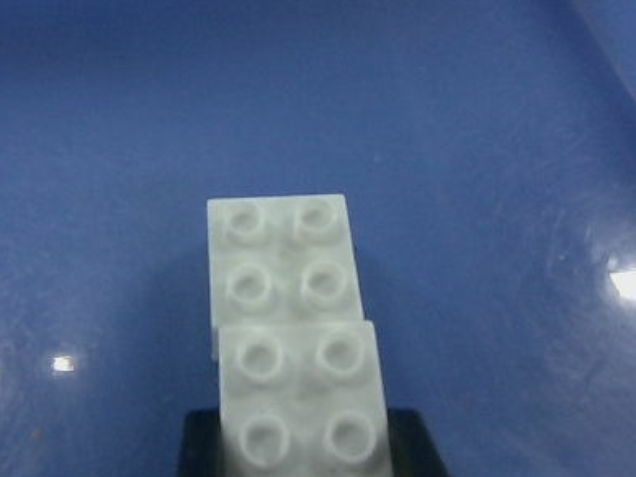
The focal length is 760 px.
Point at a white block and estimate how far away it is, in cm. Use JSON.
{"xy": [300, 387], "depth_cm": 14.4}
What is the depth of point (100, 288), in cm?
18.0
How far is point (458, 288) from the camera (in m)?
0.182
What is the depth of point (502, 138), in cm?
20.9
